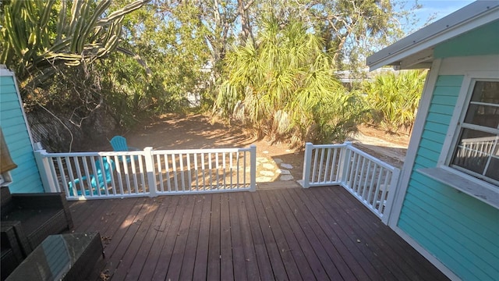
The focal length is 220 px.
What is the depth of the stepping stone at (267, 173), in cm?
486.7
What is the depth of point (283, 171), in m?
4.906
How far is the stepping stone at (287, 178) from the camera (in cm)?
462.3
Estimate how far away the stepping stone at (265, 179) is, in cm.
459.2
